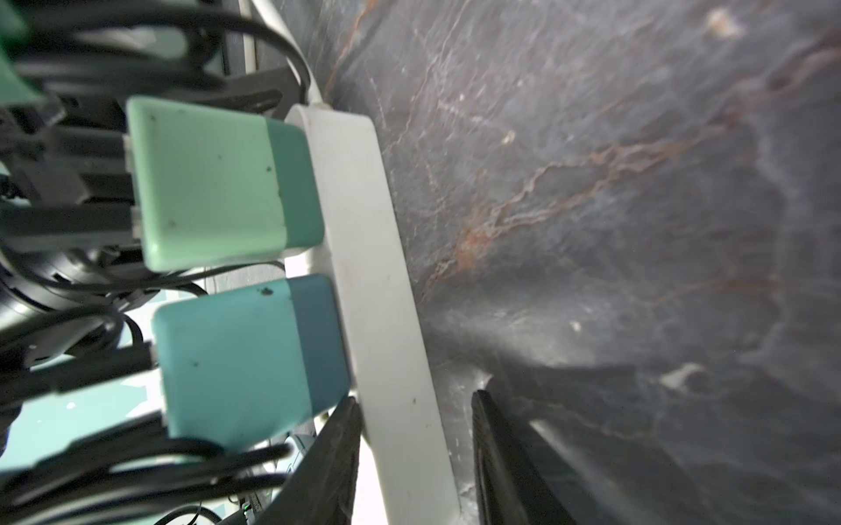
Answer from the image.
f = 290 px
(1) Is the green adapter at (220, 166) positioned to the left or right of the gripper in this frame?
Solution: left
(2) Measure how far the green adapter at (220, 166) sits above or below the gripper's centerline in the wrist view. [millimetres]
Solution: 72 mm up
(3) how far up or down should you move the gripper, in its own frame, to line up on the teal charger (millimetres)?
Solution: 29 mm up
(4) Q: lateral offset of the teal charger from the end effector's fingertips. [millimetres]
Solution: 43 mm to the left
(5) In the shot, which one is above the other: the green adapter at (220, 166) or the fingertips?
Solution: the green adapter at (220, 166)
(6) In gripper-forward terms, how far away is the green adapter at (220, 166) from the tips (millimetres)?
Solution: about 19 mm
